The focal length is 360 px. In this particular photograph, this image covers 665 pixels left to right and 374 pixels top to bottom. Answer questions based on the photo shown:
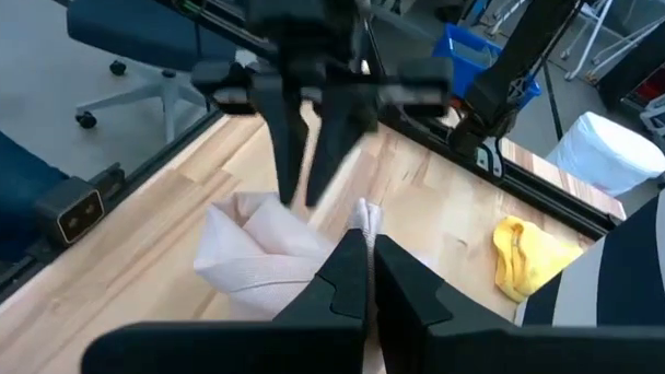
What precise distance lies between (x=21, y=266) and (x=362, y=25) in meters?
0.349

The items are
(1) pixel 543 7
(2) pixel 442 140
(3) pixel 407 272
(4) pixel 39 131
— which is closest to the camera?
(3) pixel 407 272

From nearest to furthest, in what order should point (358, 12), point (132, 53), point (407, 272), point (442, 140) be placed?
point (407, 272), point (358, 12), point (442, 140), point (132, 53)

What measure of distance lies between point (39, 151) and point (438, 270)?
4.800 feet

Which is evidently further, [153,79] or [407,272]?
[153,79]

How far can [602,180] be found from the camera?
163.8 cm

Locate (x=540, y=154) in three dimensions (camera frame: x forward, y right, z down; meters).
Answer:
(2.501, 1.491, -0.230)

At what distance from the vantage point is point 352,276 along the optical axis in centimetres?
7.4

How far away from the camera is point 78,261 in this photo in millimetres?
327

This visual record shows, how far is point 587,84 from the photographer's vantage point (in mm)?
3778

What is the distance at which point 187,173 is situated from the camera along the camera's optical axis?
0.429 meters

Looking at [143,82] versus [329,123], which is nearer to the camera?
[329,123]

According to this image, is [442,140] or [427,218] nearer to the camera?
[427,218]

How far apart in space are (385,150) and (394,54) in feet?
7.045

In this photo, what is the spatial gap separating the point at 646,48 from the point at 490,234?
3991 mm

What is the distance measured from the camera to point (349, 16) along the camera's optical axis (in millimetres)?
210

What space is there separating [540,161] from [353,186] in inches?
18.54

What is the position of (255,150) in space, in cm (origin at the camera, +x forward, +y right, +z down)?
(49.1, -10.7, -5.1)

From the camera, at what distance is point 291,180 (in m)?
0.234

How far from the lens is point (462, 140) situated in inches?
24.15

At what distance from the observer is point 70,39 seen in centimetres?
165.4

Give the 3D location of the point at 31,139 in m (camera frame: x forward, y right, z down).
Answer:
(1.288, -1.108, -0.175)

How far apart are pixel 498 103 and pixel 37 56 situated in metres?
1.888
